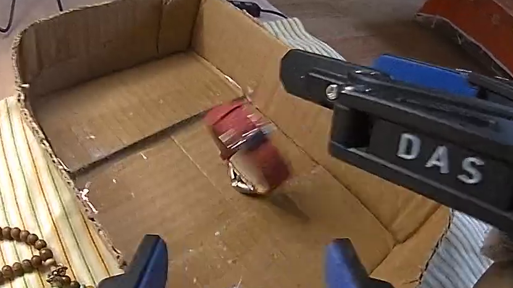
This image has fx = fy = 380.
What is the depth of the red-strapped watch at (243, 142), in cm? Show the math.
Actual span ≈ 5.5 cm
Endpoints: (224, 104), (268, 192)
Apparent span = √((268 − 224)² + (192 − 104)²) = 98 px
Depth = focal length × actual span ÷ apparent span = 380 × 5.5 ÷ 98 = 21.3 cm
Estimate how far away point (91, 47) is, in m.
0.262
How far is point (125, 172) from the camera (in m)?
0.231
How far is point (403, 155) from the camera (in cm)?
8.5
